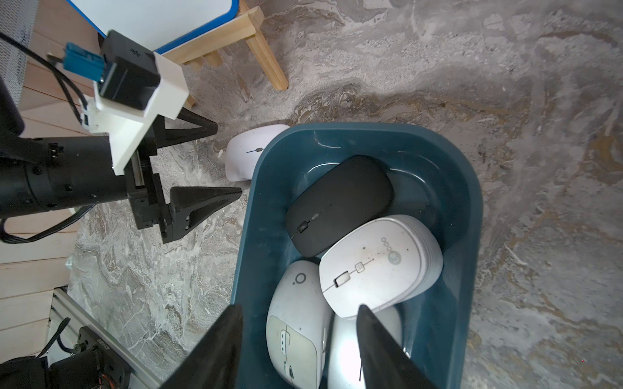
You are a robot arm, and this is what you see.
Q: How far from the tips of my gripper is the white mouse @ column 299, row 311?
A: That's about 11.4cm.
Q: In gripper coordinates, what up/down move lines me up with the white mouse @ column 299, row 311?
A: It's 9.1cm down.
